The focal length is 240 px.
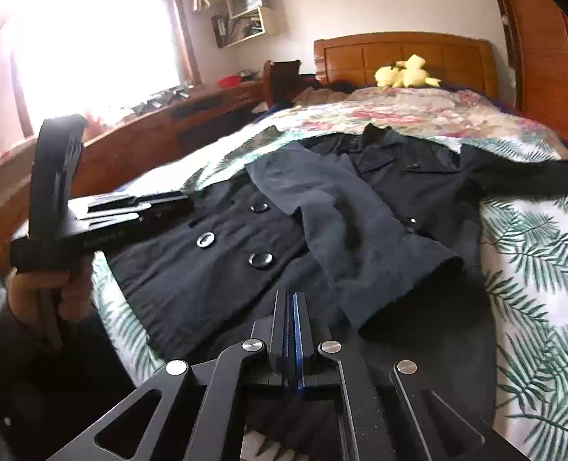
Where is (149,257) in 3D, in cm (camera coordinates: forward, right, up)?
(28.9, -17.8, -3.5)

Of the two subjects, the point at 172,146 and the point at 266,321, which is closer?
the point at 266,321

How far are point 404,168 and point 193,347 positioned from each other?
416 mm

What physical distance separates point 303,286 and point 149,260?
0.205 metres

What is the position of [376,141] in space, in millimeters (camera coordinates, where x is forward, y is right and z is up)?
(529, 222, 216)

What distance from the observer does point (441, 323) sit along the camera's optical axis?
0.141m

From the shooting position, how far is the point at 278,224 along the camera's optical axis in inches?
11.96

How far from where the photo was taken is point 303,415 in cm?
12.3

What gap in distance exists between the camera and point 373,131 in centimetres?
56.5

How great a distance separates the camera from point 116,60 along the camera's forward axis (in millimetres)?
1133

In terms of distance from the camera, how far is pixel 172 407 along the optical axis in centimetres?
4.5

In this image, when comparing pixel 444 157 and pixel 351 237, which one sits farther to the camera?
pixel 444 157

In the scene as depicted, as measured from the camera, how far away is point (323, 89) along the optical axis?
151.2cm

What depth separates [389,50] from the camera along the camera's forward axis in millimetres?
1304

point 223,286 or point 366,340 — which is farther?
point 223,286

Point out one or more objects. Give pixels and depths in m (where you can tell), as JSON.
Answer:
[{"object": "bright window", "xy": [93, 47]}, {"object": "cluttered desk", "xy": [156, 122], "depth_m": 1.150}, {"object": "palm-leaf sheet", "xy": [540, 249]}]

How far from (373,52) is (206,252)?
1.910 meters

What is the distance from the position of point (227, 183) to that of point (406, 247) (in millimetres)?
352
